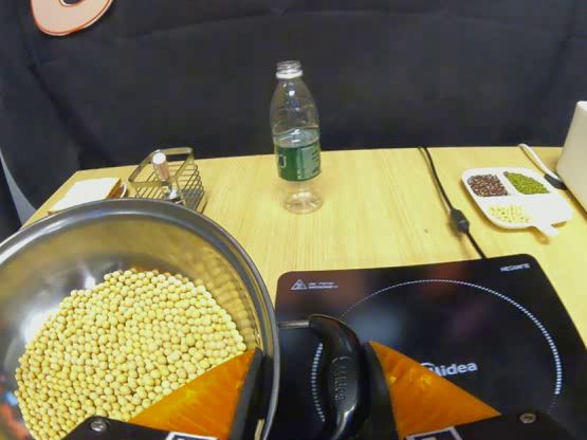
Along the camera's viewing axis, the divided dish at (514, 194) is 44.3 cm out.
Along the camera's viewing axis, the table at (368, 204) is 51.2 cm out.
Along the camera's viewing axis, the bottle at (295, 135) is 43.5 cm out.
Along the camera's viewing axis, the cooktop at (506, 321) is 25.0 cm out.
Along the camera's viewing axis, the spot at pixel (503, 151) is 58.3 cm out.
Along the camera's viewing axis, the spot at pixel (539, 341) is 22.1 cm out.
